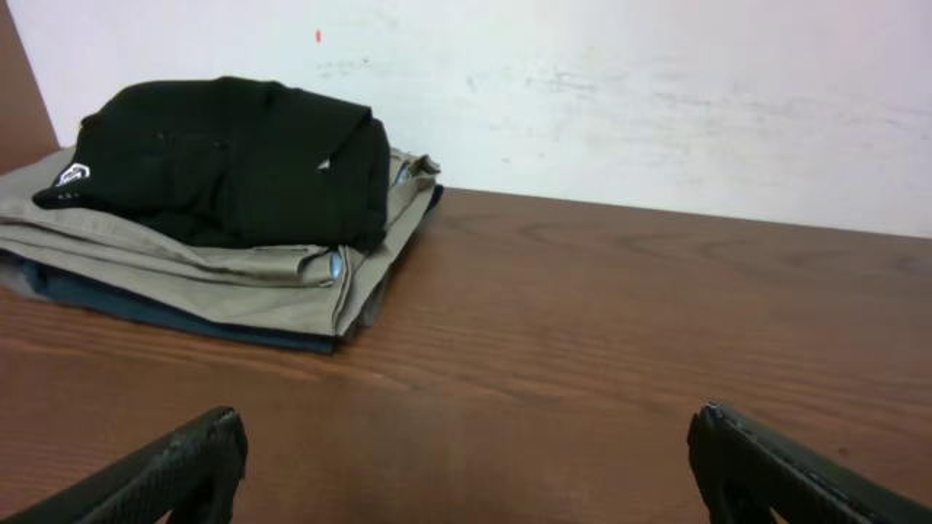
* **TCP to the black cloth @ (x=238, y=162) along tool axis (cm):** 28
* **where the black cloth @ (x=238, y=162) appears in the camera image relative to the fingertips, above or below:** above
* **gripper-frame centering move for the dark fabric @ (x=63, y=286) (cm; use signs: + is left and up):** 30, -9
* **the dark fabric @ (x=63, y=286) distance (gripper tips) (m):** 0.38
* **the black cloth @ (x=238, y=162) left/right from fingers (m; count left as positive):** 0.17
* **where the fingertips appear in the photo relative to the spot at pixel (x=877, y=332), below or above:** below
